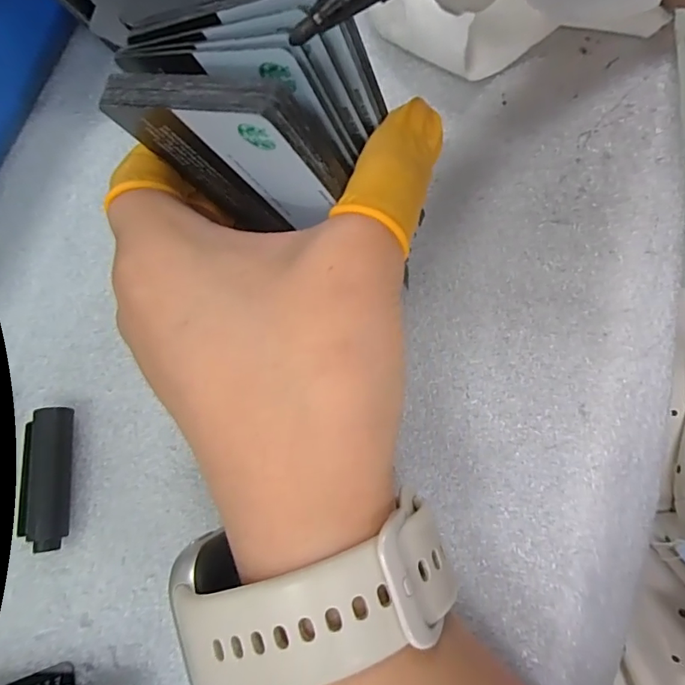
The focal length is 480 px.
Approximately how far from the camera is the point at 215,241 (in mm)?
110

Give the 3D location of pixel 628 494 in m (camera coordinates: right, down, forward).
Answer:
(0.096, 0.051, 0.160)

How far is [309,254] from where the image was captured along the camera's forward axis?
4.14 inches

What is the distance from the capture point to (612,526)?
15.5 cm

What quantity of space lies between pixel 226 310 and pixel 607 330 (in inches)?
5.36

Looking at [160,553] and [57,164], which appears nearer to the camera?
[160,553]

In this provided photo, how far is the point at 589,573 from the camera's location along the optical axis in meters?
0.149

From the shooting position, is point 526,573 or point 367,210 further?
point 526,573

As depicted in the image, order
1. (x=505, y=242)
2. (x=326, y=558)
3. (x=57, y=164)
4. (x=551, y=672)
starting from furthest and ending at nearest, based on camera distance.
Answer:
(x=57, y=164) > (x=505, y=242) > (x=551, y=672) > (x=326, y=558)

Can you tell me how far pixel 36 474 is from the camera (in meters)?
0.154

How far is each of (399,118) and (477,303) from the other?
7.5cm

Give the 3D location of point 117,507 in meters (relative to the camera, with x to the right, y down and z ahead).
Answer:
(-0.076, 0.055, 0.160)

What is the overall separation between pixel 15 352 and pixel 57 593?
8.7cm

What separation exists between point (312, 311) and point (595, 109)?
0.166m

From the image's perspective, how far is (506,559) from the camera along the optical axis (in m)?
0.149

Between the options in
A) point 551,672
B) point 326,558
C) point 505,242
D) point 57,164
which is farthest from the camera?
point 57,164

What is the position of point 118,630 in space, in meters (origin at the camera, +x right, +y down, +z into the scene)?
(-0.070, 0.089, 0.148)

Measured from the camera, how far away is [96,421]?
6.65 inches

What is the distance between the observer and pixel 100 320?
0.179m

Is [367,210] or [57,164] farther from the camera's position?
[57,164]

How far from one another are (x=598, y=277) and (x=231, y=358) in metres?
0.141

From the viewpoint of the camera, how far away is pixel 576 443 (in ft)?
0.518

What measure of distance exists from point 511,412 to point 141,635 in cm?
13.7
